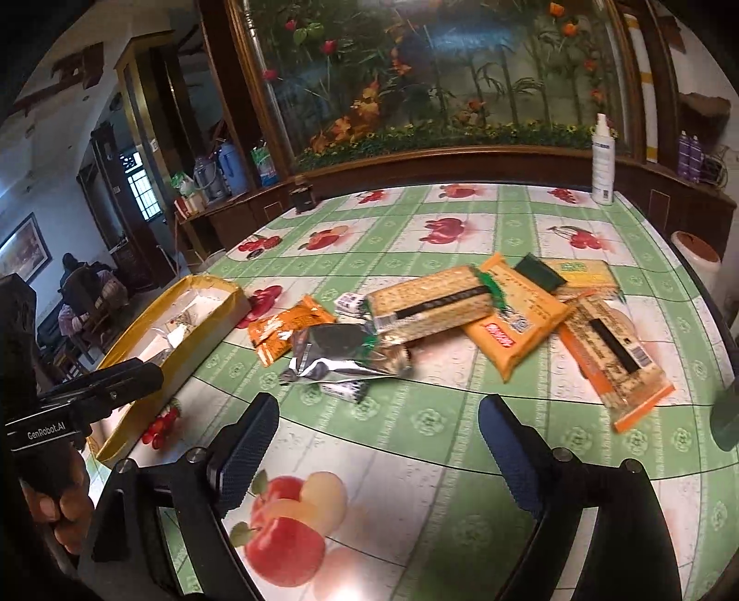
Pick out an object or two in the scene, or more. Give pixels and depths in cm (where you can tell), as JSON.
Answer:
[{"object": "long cracker pack", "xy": [614, 356], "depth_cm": 14.9}, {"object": "white spray bottle", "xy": [603, 162]}, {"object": "dark jar", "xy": [303, 197], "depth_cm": 63.1}, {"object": "silver pouch", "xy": [347, 356], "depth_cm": 19.8}, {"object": "orange pack", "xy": [513, 319], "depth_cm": 19.5}]

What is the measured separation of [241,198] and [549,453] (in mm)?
1754

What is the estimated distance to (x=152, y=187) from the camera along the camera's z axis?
1.638 metres

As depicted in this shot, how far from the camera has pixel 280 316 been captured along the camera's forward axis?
0.273 m

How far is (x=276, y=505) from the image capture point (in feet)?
0.497

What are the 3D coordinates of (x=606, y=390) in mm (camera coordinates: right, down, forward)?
(156, 49, 143)

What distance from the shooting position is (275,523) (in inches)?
5.56

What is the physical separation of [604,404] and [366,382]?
17.9cm

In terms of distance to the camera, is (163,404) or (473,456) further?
(163,404)

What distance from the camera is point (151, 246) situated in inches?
109.04

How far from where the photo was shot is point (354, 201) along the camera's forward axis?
0.606 m

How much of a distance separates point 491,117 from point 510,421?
1296 mm

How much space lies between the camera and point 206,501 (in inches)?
1.96

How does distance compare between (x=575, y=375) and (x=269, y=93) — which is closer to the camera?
(x=575, y=375)

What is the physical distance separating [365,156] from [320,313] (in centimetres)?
118.7

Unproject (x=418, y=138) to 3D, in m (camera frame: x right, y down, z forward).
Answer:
(0.189, -0.814, 1.098)

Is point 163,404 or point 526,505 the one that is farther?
point 163,404

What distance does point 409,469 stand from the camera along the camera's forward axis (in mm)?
157
